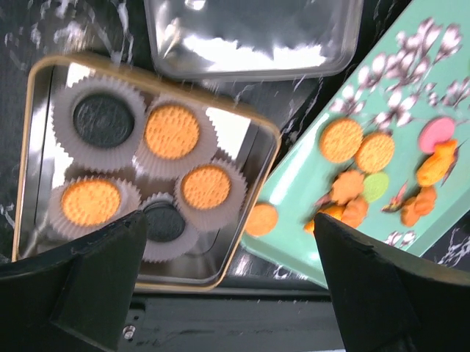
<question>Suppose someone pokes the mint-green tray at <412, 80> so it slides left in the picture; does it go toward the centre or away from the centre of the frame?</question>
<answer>toward the centre</answer>
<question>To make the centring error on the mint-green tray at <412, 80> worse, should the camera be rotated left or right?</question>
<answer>left</answer>
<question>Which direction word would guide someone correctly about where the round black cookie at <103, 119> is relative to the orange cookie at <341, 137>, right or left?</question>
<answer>left</answer>
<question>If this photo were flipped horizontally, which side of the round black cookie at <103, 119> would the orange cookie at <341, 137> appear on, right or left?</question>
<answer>left</answer>
